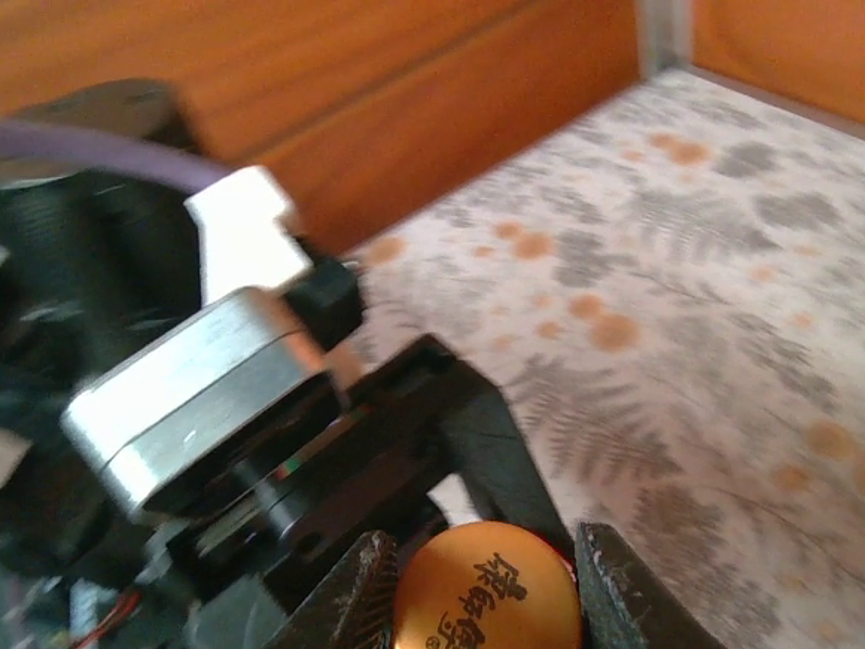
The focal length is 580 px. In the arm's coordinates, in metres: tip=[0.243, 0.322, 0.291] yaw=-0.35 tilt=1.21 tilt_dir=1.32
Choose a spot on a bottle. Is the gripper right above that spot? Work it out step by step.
Bottle: pixel (500, 596)
Going straight down, the gripper lands: below the picture
Error right in the picture ≈ 0.008 m
Error up in the picture ≈ -0.015 m, after correcting for the viewing angle (in raw pixels, the point is above the landing spot)
Picture right, in the arm's axes = (cos(yaw), sin(yaw)) = (cos(-0.35), sin(-0.35)) = (0.939, -0.343)
Picture up, in the arm's axes = (-sin(yaw), cos(yaw)) = (0.343, 0.939)
Move = error right * picture right + error up * picture up = 0.008 * (0.939, -0.343) + (-0.015) * (0.343, 0.939) = (0.002, -0.017) m
Goal = tip + move = (0.243, 0.322) + (0.002, -0.017) = (0.245, 0.305) m
Length of the move = sqrt(0.002^2 + (-0.017)^2) = 0.017 m
Lined up (within 0.02 m)? 0.017 < 0.02, so yes
